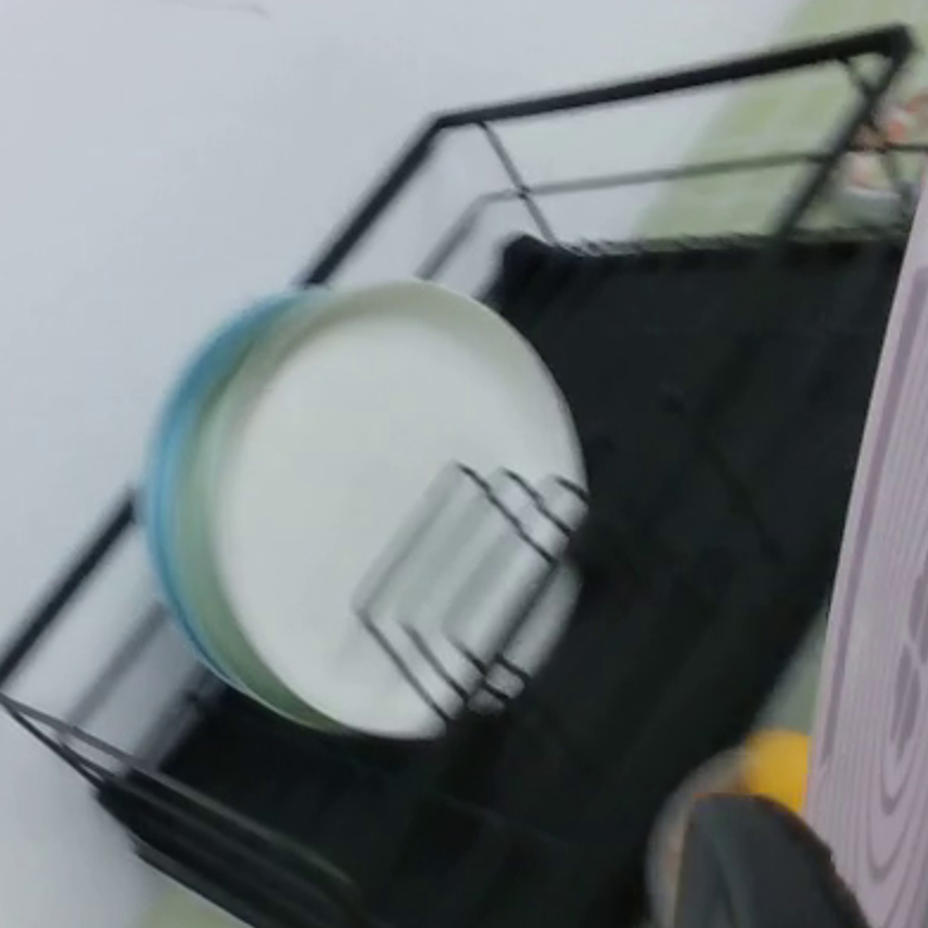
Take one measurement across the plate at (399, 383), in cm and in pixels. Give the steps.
Physical size ≈ 18.0 cm
Edge pixels: (267, 667), (486, 309)
Size in pixels = √((486 − 267)² + (667 − 309)²) = 420 px
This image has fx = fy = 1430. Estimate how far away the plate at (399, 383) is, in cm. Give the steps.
Depth = focal length × physical size ÷ size in pixels = 1430 × 18.0 ÷ 420 = 61.3 cm
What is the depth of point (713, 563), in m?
0.616
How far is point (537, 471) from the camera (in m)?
0.627
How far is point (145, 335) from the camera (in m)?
0.708
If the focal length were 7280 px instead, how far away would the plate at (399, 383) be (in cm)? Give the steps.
Depth = focal length × physical size ÷ size in pixels = 7280 × 18.0 ÷ 420 = 312.0 cm
